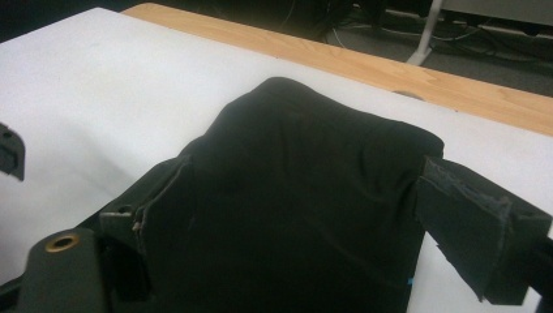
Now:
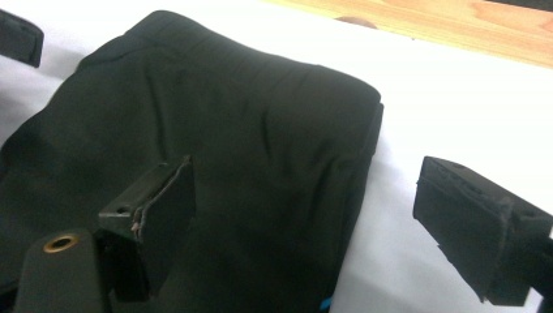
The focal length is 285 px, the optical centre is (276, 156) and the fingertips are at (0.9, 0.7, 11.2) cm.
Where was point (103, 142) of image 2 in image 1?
[243, 164]
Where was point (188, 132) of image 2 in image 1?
[306, 161]
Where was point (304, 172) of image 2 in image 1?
[391, 192]
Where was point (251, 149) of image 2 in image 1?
[351, 175]
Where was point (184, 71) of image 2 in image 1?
[303, 118]
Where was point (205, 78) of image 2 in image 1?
[318, 124]
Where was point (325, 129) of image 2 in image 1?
[406, 163]
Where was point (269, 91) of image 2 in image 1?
[364, 136]
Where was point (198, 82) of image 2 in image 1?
[313, 126]
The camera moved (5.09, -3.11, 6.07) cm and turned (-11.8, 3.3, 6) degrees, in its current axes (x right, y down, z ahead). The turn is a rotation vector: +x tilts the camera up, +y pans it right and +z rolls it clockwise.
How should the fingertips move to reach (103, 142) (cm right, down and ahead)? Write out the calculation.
In image 1: (243, 164)
Lens distortion: small
Without the rotation = (243, 164) rotated by (11.8, -3.3, -6) degrees = (224, 109)
Disparity in x = 224 − 103 = 121 px
Pixels from centre = 224 − 276 = -52 px
Depth = (focal length × move right − pixels from centre × move ahead) / disparity = (285 × 5.09 − (-52) × 6.07) / 121 = (1450.65 − (-315.64)) / 121 = 1766.29 / 121 = 14.6 cm
Right of the camera = (x − centre x) × depth / focal length = (103 − 276) × 14.6 / 285 = -8.9 cm
Down from the camera = (y − centre y) × depth / focal length = (142 − 156) × 14.6 / 285 = -0.7 cm
From the fingertips = (right, down, depth) − fingertips = (-8.9, -0.7, 14.6) − (0.9, 0.7, 11.2) = (-9.8, -1.4, 3.4) cm
Between the fingers? no
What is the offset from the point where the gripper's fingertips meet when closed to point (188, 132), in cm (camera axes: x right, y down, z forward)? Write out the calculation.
In image 1: (306, 161)
Lens distortion: small
Without the rotation = (306, 161) rotated by (11.8, -3.3, -6) degrees = (287, 99)
Disparity in x = 287 − 188 = 99 px
Pixels from centre = 287 − 276 = 11 px
Depth = (focal length × move right − pixels from centre × move ahead) / disparity = (285 × 5.09 − 11 × 6.07) / 99 = (1450.65 − 66.77) / 99 = 1383.88 / 99 = 14.0 cm
Right of the camera = (x − centre x) × depth / focal length = (188 − 276) × 14.0 / 285 = -4.3 cm
Down from the camera = (y − centre y) × depth / focal length = (132 − 156) × 14.0 / 285 = -1.2 cm
From the fingertips = (right, down, depth) − fingertips = (-4.3, -1.2, 14.0) − (0.9, 0.7, 11.2) = (-5.2, -1.9, 2.8) cm
Between the fingers? no
